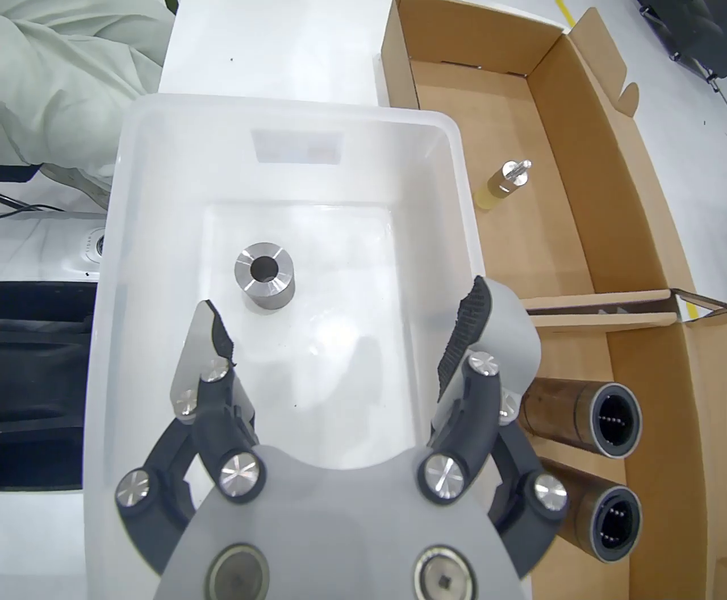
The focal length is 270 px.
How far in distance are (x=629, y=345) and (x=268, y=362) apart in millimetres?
342

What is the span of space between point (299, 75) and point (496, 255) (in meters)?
0.28

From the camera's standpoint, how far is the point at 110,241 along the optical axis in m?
0.12

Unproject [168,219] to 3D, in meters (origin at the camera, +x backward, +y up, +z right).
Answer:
(-0.197, 0.052, -0.138)

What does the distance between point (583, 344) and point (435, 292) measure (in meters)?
0.19

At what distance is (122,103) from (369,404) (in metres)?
0.47

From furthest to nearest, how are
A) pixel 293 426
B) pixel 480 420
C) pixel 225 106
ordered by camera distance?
pixel 293 426, pixel 225 106, pixel 480 420

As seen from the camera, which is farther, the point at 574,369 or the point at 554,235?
the point at 554,235

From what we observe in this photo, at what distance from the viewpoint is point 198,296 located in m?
0.21

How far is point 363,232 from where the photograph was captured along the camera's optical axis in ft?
0.83

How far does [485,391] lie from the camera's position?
0.249ft

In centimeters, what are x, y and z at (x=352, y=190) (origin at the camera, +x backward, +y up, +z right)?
(-23.8, 8.6, -0.2)

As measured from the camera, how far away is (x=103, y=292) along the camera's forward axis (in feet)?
0.39

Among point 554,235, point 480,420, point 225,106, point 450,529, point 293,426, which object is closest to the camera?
point 450,529

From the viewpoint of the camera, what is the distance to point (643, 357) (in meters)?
0.24

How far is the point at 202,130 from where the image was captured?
16.5 centimetres

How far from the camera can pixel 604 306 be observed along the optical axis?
20.3cm

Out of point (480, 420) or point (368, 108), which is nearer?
point (480, 420)

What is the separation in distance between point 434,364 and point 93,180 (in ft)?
1.70

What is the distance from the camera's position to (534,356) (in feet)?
0.29

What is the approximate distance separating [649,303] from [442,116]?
0.24m

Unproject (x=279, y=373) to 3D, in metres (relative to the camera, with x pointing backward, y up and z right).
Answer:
(-0.213, -0.067, -0.060)

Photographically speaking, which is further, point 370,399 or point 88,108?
point 88,108
